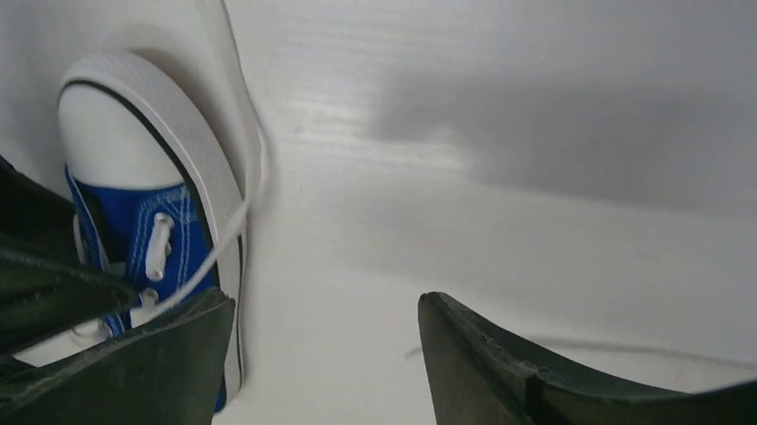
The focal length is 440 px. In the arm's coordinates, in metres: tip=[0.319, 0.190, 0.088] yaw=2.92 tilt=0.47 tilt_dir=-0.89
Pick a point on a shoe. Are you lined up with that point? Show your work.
Shoe: at (152, 183)
Spot straight below the gripper: (384, 200)
Offset right in the picture: about -0.100 m
Offset up in the picture: about 0.007 m
Picture right, in the arm's axes = (cos(yaw), sin(yaw)) = (cos(2.92), sin(2.92)) = (-0.976, 0.220)
Picture up, in the arm's axes = (-sin(yaw), cos(yaw)) = (-0.220, -0.976)
Move = offset right * picture right + offset up * picture up = -0.100 * (-0.976, 0.220) + 0.007 * (-0.220, -0.976) = (0.096, -0.029) m
Goal = tip + move = (0.319, 0.190) + (0.096, -0.029) = (0.415, 0.161) m
Distance to move = sqrt(0.096^2 + (-0.029)^2) = 0.100 m
Lined up (within 0.02 m)? 0.100 >= 0.02, so no
